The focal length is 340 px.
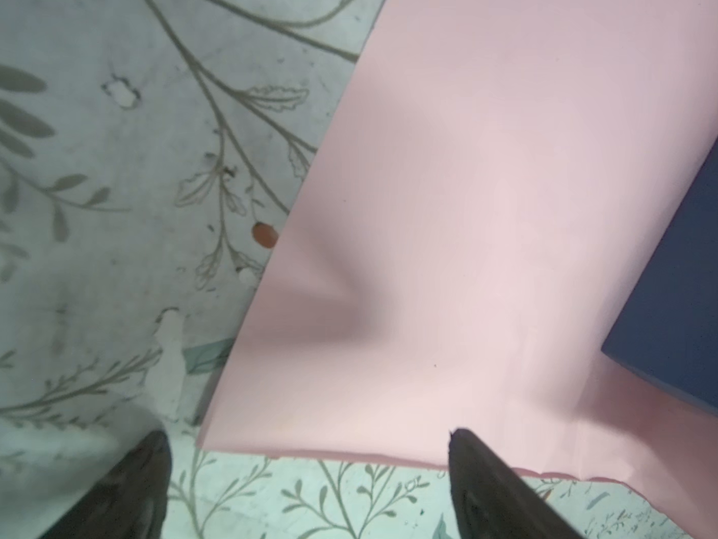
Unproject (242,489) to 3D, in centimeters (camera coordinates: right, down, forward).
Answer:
(-3.9, 6.9, 11.3)

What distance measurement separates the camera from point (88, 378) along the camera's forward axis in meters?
0.077

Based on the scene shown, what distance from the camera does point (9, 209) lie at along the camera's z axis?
0.195 ft

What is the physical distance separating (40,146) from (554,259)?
6.90 inches

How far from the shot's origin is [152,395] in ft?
0.285

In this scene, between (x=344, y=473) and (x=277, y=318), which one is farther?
(x=344, y=473)

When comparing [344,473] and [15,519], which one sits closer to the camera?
[15,519]

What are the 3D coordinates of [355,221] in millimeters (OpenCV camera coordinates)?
(-2, -14, 103)

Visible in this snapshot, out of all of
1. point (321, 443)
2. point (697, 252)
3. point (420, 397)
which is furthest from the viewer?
point (697, 252)

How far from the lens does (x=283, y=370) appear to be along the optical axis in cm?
10.6

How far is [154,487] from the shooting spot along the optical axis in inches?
3.15

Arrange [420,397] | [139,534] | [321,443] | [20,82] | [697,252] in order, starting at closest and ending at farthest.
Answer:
[20,82], [139,534], [321,443], [420,397], [697,252]

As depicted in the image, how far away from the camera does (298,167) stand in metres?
0.088

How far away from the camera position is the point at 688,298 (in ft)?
0.601

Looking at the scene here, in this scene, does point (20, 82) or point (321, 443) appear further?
point (321, 443)

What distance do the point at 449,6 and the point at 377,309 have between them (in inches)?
3.37

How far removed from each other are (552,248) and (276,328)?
11.9cm

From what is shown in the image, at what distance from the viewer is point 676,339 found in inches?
7.23

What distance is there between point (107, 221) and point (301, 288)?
0.170 feet

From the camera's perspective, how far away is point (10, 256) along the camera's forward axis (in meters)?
0.062

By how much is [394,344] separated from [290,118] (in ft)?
0.265

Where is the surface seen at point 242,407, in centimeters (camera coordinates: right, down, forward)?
(-3.6, 4.0, 10.3)
